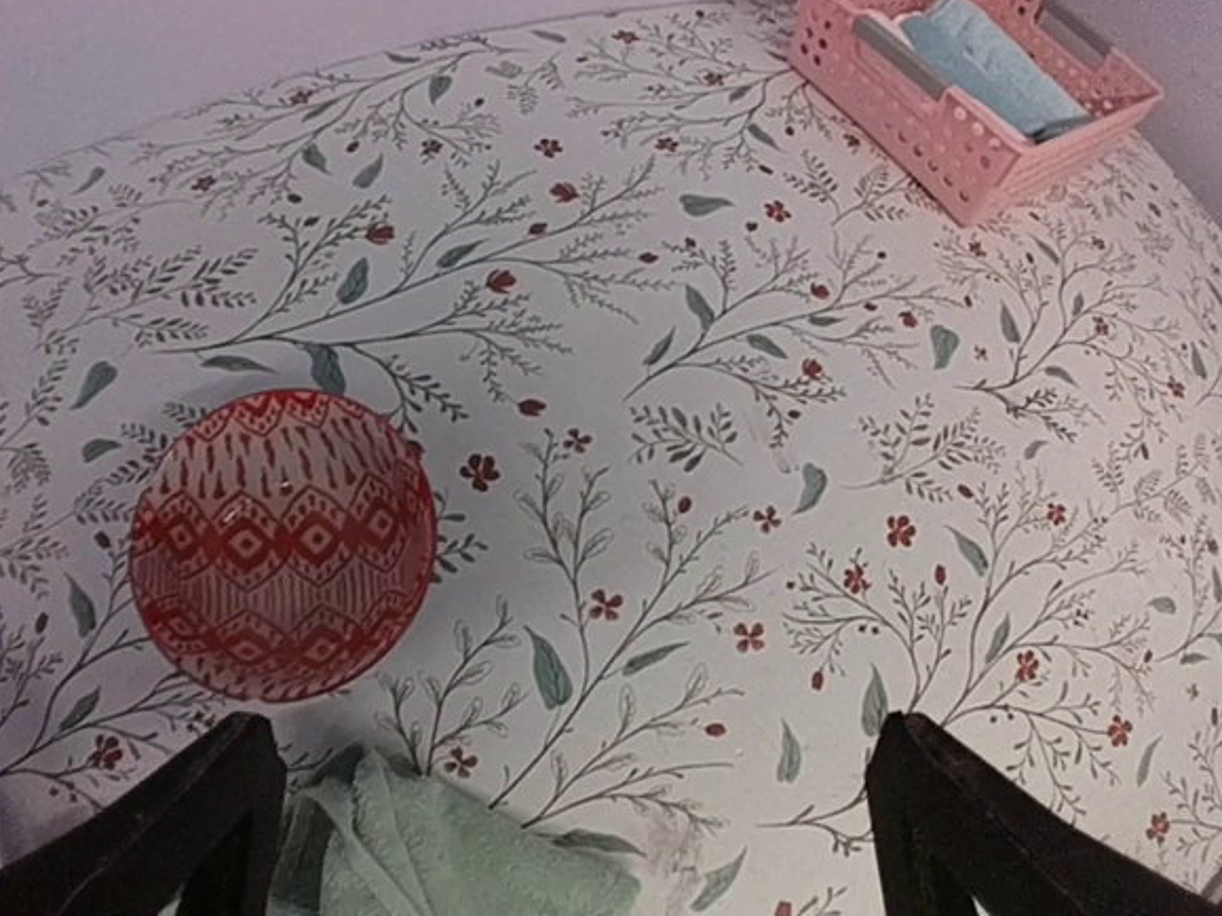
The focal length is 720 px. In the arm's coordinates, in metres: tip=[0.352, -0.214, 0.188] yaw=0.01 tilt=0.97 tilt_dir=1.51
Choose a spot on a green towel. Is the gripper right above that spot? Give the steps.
Green towel: pixel (380, 841)
Going straight down, the gripper lands at: (528, 771)
Error right in the picture: about -0.047 m
Error up in the picture: about -0.026 m
Picture right, in the arm's axes = (cos(yaw), sin(yaw)) = (cos(0.01), sin(0.01)) = (1.000, 0.010)
Picture up, in the arm's axes = (-sin(yaw), cos(yaw)) = (-0.010, 1.000)
Move = error right * picture right + error up * picture up = -0.047 * (1.000, 0.010) + (-0.026) * (-0.010, 1.000) = (-0.047, -0.026) m
Target = tip + move = (0.352, -0.214) + (-0.047, -0.026) = (0.305, -0.240) m
Length of the move = sqrt((-0.047)^2 + (-0.026)^2) = 0.054 m
Lined up (within 0.02 m)? 0.054 >= 0.02, so no
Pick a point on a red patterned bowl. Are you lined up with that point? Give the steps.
Red patterned bowl: pixel (281, 541)
Going straight down, the gripper lands at: (528, 771)
Error right in the picture: about -0.104 m
Error up in the picture: about 0.087 m
Picture right, in the arm's axes = (cos(yaw), sin(yaw)) = (cos(0.01), sin(0.01)) = (1.000, 0.010)
Picture up, in the arm's axes = (-sin(yaw), cos(yaw)) = (-0.010, 1.000)
Move = error right * picture right + error up * picture up = -0.104 * (1.000, 0.010) + 0.087 * (-0.010, 1.000) = (-0.105, 0.086) m
Target = tip + move = (0.352, -0.214) + (-0.105, 0.086) = (0.247, -0.128) m
Length of the move = sqrt((-0.105)^2 + 0.086^2) = 0.136 m
Lined up (within 0.02 m)? 0.136 >= 0.02, so no
